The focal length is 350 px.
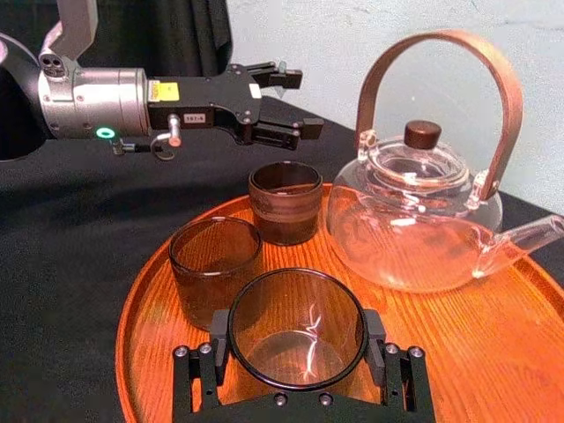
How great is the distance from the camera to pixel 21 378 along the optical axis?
0.231 meters

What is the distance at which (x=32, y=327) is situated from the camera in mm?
267

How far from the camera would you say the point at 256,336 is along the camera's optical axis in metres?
0.197

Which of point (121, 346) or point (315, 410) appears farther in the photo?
point (121, 346)

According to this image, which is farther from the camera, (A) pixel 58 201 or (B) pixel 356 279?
(A) pixel 58 201

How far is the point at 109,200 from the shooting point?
0.431 metres

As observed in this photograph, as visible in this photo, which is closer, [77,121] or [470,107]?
[77,121]

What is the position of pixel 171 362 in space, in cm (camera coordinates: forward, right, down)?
(23.3, -7.6, 9.9)

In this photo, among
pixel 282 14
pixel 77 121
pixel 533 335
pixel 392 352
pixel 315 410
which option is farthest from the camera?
pixel 282 14

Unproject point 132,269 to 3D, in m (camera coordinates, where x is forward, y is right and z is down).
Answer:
(0.321, -0.141, 0.049)

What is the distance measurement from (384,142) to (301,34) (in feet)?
1.643

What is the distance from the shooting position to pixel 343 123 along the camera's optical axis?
0.672m

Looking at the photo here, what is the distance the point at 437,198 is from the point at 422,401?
0.163 meters

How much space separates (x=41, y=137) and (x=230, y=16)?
2.558ft

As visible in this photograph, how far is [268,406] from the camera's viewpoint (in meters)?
0.120

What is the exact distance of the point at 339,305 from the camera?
186 mm

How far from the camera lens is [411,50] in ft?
1.634

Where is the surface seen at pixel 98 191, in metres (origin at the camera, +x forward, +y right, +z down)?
(0.449, -0.242, -0.033)

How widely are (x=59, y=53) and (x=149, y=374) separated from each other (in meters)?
0.236

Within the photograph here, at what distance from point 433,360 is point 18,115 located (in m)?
0.357

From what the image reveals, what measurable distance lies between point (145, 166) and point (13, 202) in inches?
6.55

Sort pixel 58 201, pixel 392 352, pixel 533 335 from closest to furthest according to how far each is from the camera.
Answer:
pixel 392 352, pixel 533 335, pixel 58 201

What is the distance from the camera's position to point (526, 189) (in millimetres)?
427
